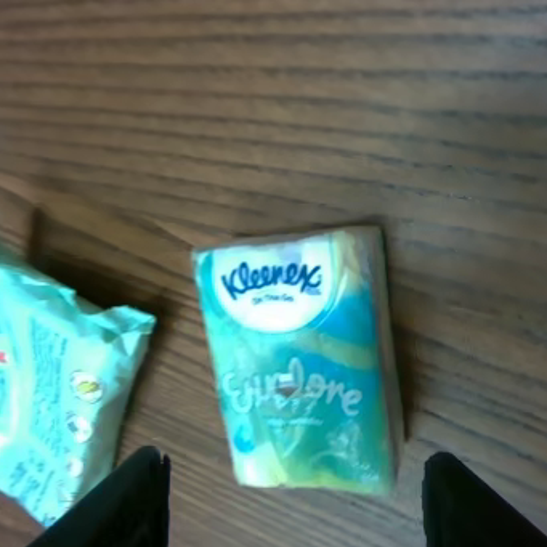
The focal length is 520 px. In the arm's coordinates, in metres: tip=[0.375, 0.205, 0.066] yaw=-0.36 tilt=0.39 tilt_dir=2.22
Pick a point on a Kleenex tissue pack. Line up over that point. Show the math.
Kleenex tissue pack: at (302, 361)
Spot straight below the gripper: (366, 384)
Error right in the picture ~ -0.017 m
Error up in the picture ~ 0.005 m
Picture right, in the arm's axes = (cos(yaw), sin(yaw)) = (cos(-0.36), sin(-0.36)) = (0.936, -0.352)
Picture up, in the arm's axes = (-sin(yaw), cos(yaw)) = (0.352, 0.936)
Move = error right * picture right + error up * picture up = -0.017 * (0.936, -0.352) + 0.005 * (0.352, 0.936) = (-0.014, 0.011) m
Target = tip + move = (0.375, 0.205) + (-0.014, 0.011) = (0.361, 0.216) m
Length of the move = sqrt((-0.014)**2 + 0.011**2) = 0.018 m
Already lined up (within 0.02 m)? 0.018 < 0.02, so yes
